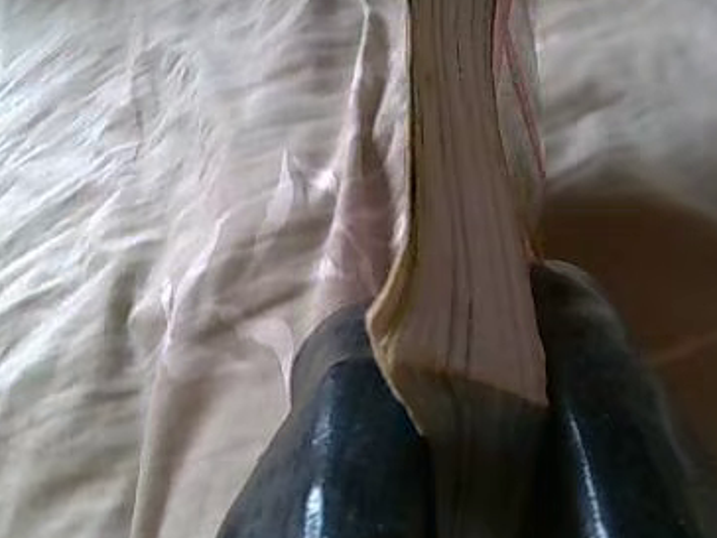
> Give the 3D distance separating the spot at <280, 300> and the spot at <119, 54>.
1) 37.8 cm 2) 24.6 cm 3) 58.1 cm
2) 24.6 cm
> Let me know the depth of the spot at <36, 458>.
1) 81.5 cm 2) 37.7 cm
2) 37.7 cm
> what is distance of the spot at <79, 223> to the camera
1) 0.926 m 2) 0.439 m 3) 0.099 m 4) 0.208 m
2) 0.439 m
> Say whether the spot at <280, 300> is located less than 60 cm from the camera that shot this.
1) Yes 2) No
1) Yes
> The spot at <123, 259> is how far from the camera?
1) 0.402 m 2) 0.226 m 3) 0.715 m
1) 0.402 m
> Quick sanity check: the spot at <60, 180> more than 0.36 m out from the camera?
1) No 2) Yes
2) Yes
